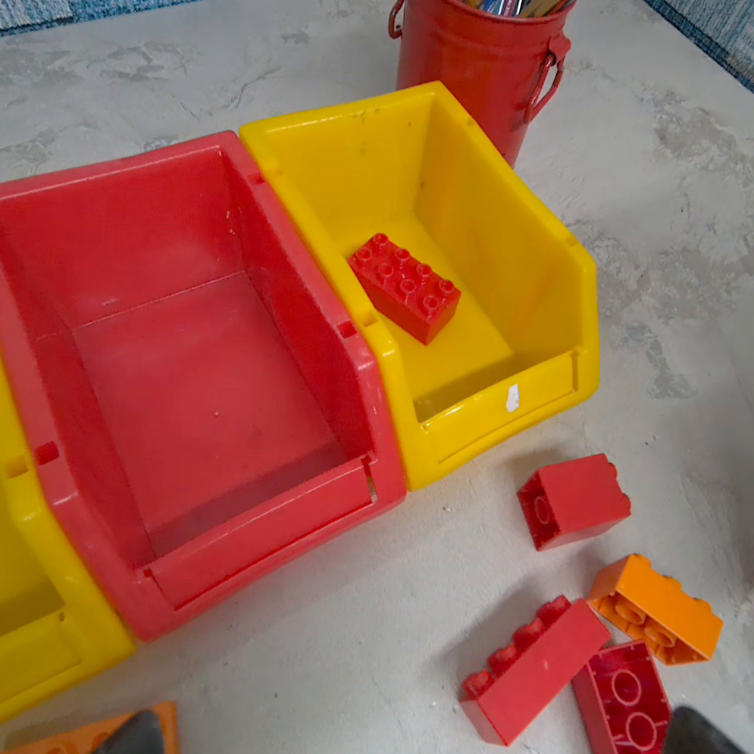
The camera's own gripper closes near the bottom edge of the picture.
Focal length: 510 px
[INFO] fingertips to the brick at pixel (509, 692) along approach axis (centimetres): 7.8
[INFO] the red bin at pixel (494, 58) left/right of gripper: right
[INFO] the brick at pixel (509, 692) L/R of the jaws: right
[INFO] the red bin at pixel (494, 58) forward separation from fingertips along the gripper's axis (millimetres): 273
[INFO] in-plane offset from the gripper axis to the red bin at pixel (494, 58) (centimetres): 4.9 right and 13.7 up
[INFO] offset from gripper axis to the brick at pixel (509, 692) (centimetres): 4.0 right and 8.8 down
